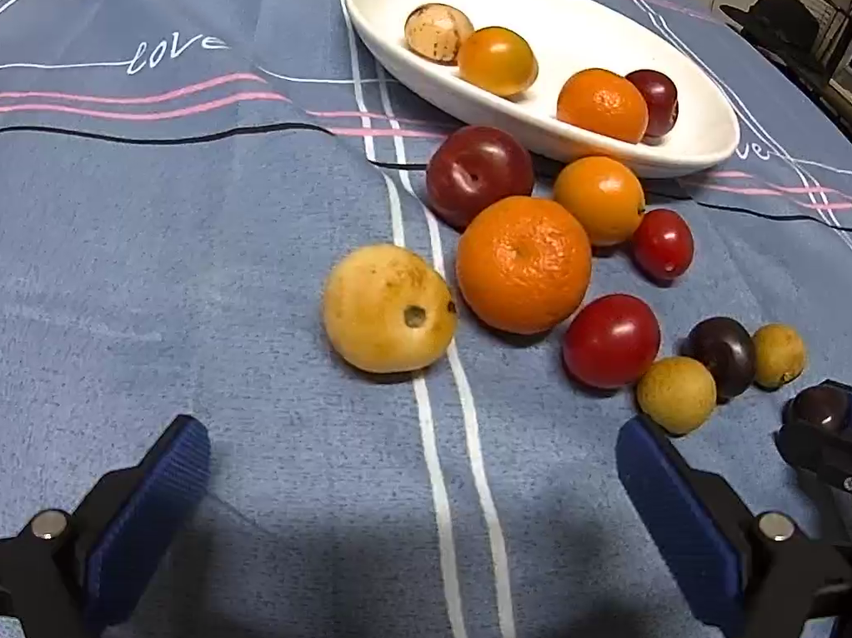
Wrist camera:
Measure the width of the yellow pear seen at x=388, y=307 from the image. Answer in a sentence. The true width of the yellow pear seen at x=388, y=307 is 0.037 m.
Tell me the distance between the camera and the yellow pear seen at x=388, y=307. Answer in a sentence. The yellow pear seen at x=388, y=307 has a depth from the camera of 0.135 m.
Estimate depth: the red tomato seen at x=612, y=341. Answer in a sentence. From the viewpoint of this photo, the red tomato seen at x=612, y=341 is 0.148 m away.
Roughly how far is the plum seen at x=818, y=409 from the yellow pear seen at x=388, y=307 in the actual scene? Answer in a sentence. The 3D distance between the plum seen at x=818, y=409 and the yellow pear seen at x=388, y=307 comes to 0.171 m.
